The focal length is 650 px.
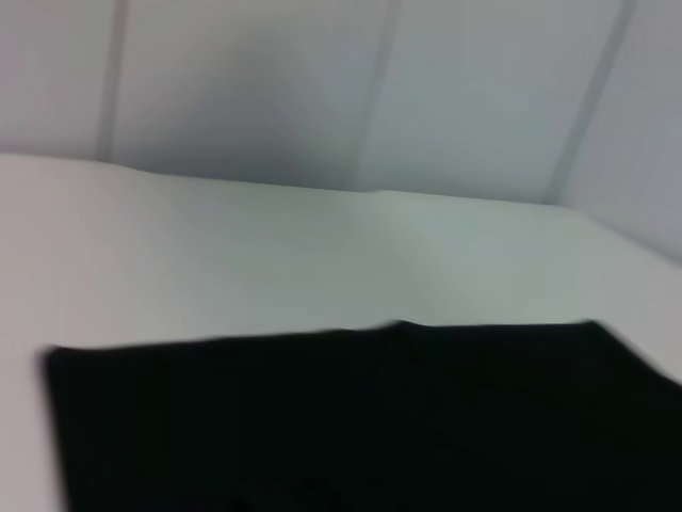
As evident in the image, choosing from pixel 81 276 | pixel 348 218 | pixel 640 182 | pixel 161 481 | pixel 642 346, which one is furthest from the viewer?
pixel 640 182

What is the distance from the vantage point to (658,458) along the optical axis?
0.460 meters

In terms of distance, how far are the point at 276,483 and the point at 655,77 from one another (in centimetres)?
87.6

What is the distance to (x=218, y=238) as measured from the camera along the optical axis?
2.051ft

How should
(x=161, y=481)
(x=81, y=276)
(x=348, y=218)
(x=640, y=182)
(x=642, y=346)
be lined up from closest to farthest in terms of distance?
(x=161, y=481)
(x=81, y=276)
(x=642, y=346)
(x=348, y=218)
(x=640, y=182)

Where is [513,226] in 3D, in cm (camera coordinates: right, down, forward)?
(25.4, -4.6, 92.4)

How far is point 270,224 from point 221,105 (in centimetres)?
18.3

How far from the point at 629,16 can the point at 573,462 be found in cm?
77.6

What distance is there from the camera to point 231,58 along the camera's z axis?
2.504ft

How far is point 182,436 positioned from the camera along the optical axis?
1.166 feet

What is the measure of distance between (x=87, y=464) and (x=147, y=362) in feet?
0.318

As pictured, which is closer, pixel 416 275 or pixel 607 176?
pixel 416 275

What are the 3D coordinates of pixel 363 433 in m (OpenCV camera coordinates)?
(0.018, 0.107, 0.399)

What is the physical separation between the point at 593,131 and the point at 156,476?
3.033 ft

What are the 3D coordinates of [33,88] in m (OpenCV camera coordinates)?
(-0.316, -0.180, 0.691)

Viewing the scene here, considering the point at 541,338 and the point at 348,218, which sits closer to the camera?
the point at 541,338

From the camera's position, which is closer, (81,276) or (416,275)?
(81,276)

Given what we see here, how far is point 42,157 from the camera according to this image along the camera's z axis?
70.3 cm

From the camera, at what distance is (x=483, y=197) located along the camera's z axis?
103.1 centimetres

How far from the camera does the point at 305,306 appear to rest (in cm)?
53.9

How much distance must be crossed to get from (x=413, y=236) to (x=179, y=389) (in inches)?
17.46

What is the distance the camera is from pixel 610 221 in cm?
101.7

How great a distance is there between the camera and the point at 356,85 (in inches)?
33.27
